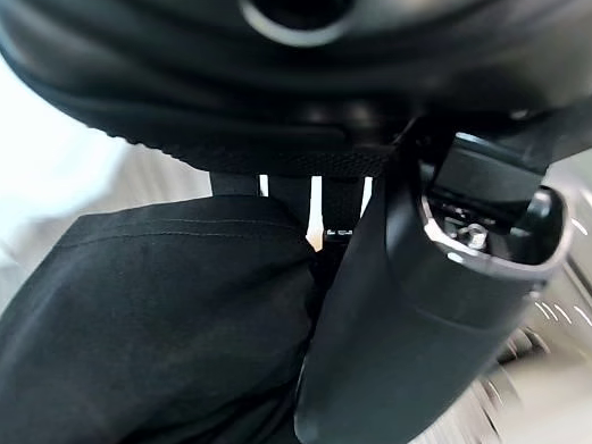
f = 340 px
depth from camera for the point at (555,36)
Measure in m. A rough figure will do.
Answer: 0.04
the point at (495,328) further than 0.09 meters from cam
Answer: no
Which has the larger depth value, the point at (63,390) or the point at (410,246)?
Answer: point at (63,390)
